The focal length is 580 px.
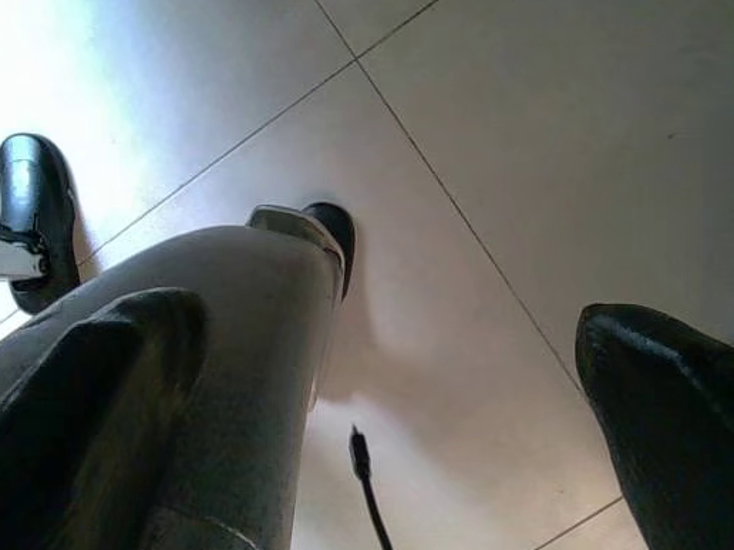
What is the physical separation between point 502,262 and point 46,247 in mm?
460

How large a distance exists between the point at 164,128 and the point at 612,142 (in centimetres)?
43.4

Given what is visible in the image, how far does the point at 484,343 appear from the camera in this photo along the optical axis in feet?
1.98

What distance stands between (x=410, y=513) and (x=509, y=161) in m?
0.40

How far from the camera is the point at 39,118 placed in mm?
560

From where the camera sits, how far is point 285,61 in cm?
53.9

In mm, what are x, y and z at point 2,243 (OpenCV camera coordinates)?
(-324, -28, 505)

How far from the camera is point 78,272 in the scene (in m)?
0.59

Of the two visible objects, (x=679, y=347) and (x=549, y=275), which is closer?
(x=679, y=347)

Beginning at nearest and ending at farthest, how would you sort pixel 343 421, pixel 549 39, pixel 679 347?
pixel 679 347, pixel 549 39, pixel 343 421

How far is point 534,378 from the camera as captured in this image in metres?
0.61

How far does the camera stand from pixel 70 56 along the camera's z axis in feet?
1.77

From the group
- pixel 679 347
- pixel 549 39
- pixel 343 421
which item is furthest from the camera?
pixel 343 421

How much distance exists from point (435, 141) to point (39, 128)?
392mm

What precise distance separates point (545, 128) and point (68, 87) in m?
0.46

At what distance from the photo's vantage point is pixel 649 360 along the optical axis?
0.257ft

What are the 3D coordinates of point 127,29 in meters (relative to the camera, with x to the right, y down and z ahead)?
(-0.224, -0.230, 0.530)

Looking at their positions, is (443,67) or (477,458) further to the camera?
(477,458)

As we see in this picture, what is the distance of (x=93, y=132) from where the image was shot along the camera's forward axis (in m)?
0.56

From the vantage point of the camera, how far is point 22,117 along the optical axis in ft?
1.83

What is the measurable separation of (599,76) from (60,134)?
1.712 ft

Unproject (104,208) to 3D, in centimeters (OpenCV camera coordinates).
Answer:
(-26.6, -6.8, 57.8)
